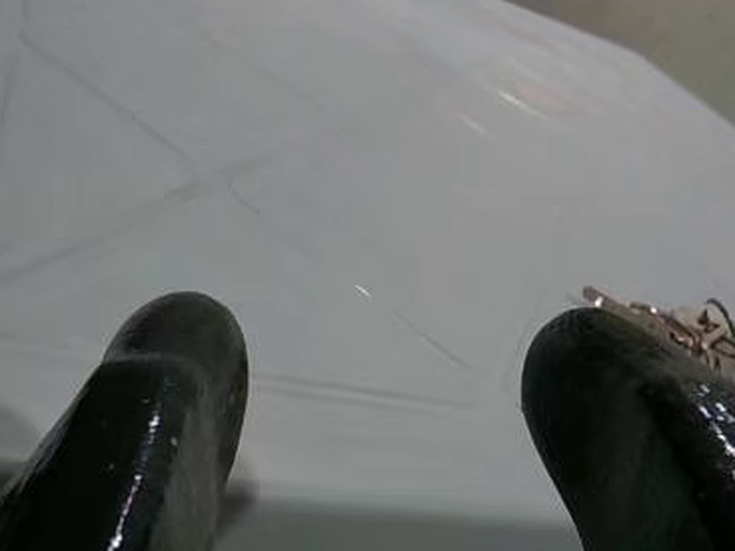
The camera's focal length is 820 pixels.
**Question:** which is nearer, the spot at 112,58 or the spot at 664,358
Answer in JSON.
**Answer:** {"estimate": "spot at 664,358"}

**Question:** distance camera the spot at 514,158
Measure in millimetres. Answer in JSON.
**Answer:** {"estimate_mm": 429}

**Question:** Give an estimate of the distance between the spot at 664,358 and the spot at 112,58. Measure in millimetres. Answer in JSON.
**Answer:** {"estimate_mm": 288}

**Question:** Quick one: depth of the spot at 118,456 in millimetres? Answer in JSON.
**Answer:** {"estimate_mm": 66}

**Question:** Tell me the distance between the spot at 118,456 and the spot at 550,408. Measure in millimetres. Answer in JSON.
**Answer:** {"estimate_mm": 54}

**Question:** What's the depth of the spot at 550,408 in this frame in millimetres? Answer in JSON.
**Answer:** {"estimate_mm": 99}

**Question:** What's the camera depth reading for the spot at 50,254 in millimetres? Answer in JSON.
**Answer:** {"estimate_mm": 196}

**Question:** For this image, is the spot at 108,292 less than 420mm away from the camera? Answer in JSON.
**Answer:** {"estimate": true}

